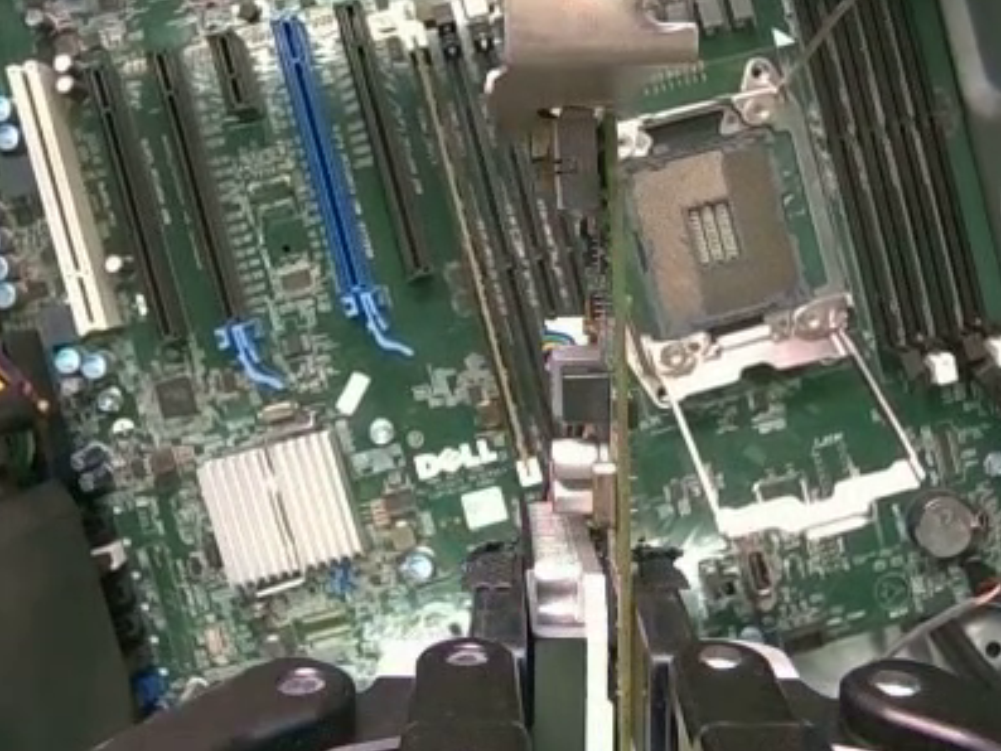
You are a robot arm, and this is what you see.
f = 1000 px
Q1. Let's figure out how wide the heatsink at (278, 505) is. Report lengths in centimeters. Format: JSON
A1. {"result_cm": 4.3}

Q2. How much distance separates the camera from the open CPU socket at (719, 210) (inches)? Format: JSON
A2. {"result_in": 12.7}

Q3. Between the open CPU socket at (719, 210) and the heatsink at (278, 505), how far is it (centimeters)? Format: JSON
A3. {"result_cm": 17.0}

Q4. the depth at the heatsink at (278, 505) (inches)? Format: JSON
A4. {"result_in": 12.4}

